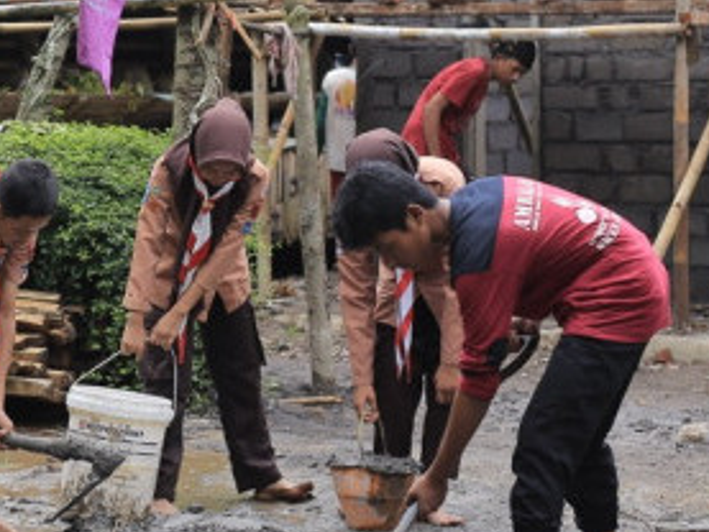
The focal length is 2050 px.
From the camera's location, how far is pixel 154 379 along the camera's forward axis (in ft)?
29.1

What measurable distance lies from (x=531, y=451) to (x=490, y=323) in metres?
0.50

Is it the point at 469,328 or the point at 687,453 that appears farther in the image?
the point at 687,453

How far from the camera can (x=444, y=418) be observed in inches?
341

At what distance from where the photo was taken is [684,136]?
14.8 metres

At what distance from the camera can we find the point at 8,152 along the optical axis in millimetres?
12130

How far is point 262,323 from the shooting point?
51.3 feet

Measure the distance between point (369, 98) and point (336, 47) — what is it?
2046 mm

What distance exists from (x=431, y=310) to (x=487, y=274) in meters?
2.53

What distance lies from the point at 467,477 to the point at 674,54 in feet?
21.0

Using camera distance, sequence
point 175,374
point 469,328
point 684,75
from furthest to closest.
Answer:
1. point 684,75
2. point 175,374
3. point 469,328

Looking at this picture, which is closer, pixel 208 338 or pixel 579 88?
pixel 208 338

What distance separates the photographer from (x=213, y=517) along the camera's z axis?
844 centimetres

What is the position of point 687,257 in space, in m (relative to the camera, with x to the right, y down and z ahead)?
(2.38, -0.07, 15.01)

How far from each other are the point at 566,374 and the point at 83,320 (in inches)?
214

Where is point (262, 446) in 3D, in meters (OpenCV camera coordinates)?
(-0.41, 0.81, 9.24)

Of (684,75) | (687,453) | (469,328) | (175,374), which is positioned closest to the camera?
(469,328)

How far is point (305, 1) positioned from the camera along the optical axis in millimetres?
13349

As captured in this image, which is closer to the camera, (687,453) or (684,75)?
(687,453)

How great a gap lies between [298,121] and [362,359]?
4.00 m

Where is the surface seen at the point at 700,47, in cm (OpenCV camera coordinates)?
(255, -163, 1540)

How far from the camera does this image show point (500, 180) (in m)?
6.72

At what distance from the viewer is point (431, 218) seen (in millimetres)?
6458
